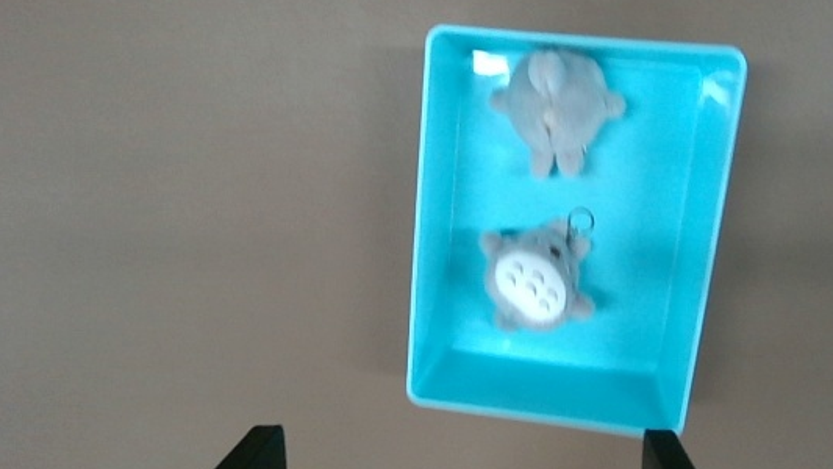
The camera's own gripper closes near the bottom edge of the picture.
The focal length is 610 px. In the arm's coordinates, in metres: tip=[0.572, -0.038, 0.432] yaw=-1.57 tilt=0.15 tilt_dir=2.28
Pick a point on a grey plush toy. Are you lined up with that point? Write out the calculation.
Grey plush toy: pixel (533, 268)
Going straight down, the gripper lands at: (543, 215)
Error right in the picture ≈ -0.005 m
Error up in the picture ≈ -0.036 m
Picture right, in the arm's axes = (cos(yaw), sin(yaw)) = (cos(-1.57), sin(-1.57)) = (0.001, -1.000)
Picture up, in the arm's axes = (-sin(yaw), cos(yaw)) = (1.000, 0.001)
Move = error right · picture right + error up · picture up = -0.005 · (0.001, -1.000) + (-0.036) · (1.000, 0.001) = (-0.036, 0.005) m
Goal = tip + move = (0.572, -0.038) + (-0.036, 0.005) = (0.536, -0.033) m
Distance to move = √((-0.036)² + 0.005²) = 0.036 m
Lined up (within 0.02 m)? 0.036 ≥ 0.02, so no
